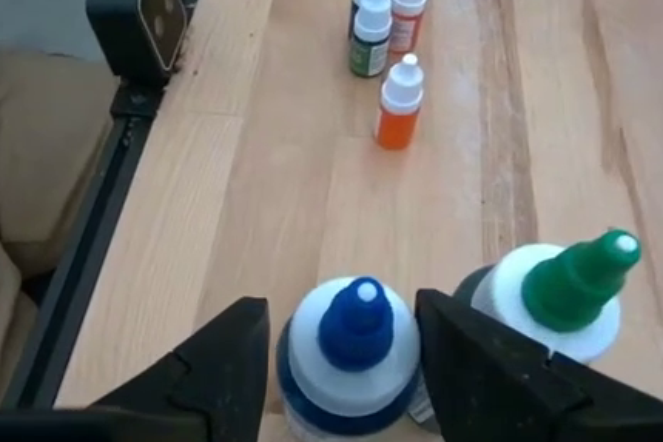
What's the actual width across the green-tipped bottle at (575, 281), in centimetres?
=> 1.3 cm.
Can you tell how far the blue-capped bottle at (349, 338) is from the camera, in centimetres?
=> 9.2 cm.
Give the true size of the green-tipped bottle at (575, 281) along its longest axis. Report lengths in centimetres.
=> 2.4 cm.
